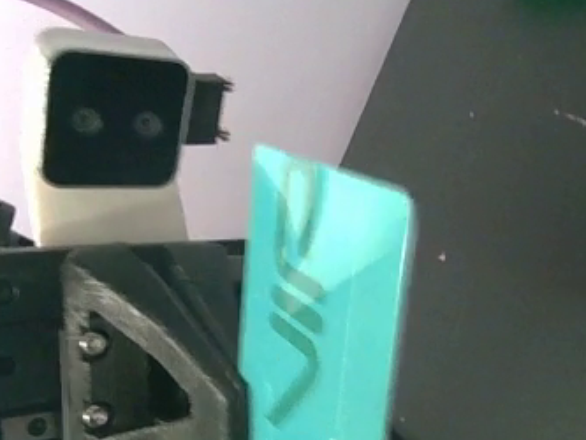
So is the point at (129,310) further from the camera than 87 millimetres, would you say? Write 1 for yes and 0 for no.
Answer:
1
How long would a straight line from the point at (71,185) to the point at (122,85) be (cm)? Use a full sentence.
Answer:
Measured in 3D, the distance from the point at (71,185) to the point at (122,85) is 3.3 centimetres.
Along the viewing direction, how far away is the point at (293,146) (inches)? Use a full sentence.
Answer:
The camera is separated from the point at (293,146) by 29.6 inches.
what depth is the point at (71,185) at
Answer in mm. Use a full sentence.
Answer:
From the viewpoint of this photo, the point at (71,185) is 205 millimetres away.
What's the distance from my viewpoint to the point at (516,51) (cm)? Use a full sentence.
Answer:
Looking through the camera, the point at (516,51) is about 48.5 centimetres away.
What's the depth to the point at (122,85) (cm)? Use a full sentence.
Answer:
The point at (122,85) has a depth from the camera of 19.9 centimetres.
